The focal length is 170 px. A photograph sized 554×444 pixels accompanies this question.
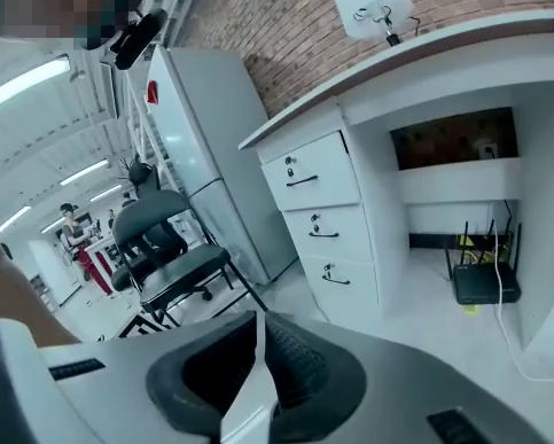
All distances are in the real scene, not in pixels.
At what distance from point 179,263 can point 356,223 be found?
0.74 m

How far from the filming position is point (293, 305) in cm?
79.4

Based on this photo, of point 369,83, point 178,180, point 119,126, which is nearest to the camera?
point 369,83

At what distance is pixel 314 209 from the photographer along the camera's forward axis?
0.54 m

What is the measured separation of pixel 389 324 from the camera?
0.52 metres

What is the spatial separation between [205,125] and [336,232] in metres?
0.78

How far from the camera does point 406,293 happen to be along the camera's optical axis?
601 millimetres

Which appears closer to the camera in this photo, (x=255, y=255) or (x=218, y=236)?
(x=255, y=255)

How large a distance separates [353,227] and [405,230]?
47.6 centimetres

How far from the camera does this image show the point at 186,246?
3.752 ft

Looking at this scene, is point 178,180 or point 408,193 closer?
point 408,193

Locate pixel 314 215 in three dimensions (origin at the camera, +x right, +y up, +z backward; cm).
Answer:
(11.8, 2.1, -53.5)

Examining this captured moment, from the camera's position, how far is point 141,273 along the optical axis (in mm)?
815

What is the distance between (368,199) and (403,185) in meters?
0.41

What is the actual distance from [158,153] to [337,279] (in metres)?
1.42

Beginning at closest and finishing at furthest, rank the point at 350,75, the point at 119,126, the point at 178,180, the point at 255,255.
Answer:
the point at 350,75, the point at 255,255, the point at 178,180, the point at 119,126

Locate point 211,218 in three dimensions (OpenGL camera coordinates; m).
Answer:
(-0.409, 0.023, -1.035)

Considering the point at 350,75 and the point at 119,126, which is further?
the point at 119,126

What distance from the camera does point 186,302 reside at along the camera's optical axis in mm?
1112

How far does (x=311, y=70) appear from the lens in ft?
2.57

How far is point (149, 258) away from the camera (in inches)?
32.68

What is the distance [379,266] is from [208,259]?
0.59 m

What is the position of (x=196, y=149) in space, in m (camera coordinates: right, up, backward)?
(-0.392, 0.363, -0.768)
